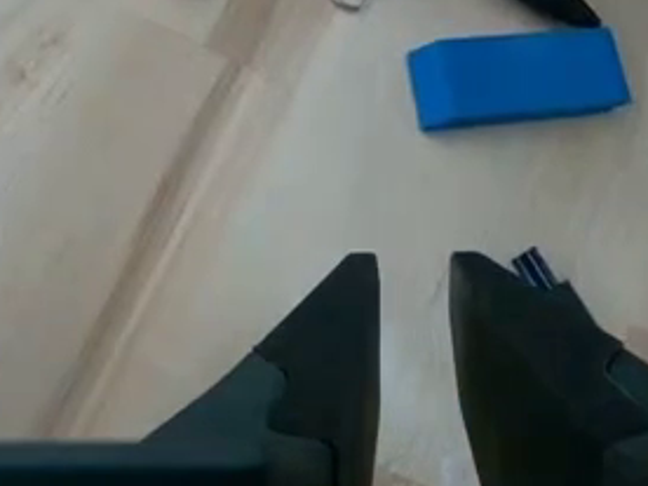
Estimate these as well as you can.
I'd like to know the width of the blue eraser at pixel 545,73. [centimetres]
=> 2.0 cm
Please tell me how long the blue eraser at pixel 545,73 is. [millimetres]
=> 49 mm
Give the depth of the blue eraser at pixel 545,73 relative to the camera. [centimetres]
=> 17.5 cm
